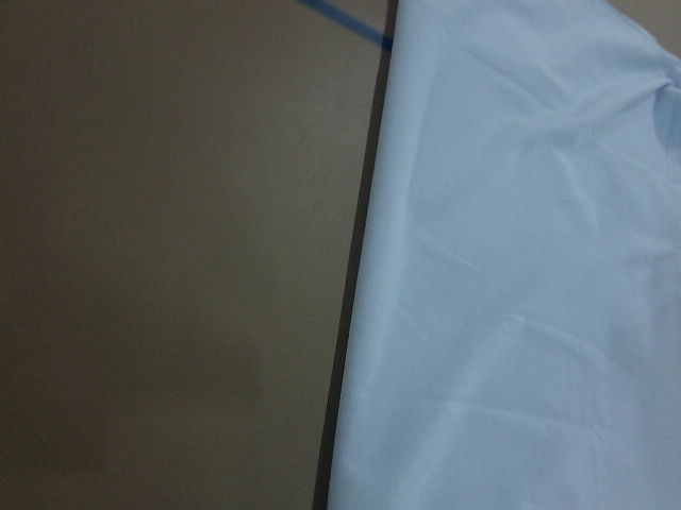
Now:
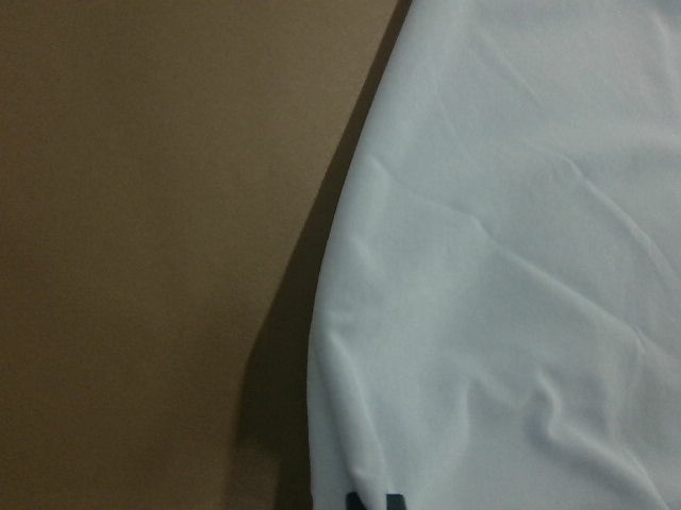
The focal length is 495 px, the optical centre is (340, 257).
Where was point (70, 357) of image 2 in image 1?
out of view
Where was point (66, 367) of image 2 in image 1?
out of view
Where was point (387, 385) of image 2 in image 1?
out of view
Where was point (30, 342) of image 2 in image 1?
out of view
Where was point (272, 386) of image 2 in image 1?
out of view
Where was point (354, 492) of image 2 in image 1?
out of view
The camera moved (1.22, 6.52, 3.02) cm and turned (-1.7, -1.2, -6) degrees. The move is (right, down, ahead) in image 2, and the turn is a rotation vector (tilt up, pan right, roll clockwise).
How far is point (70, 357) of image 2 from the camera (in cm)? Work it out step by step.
Match in image 1: out of view, so can't triangulate
Estimated depth: about 14.6 cm
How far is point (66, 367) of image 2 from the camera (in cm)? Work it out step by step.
Match in image 1: out of view, so can't triangulate
Estimated depth: about 14.5 cm
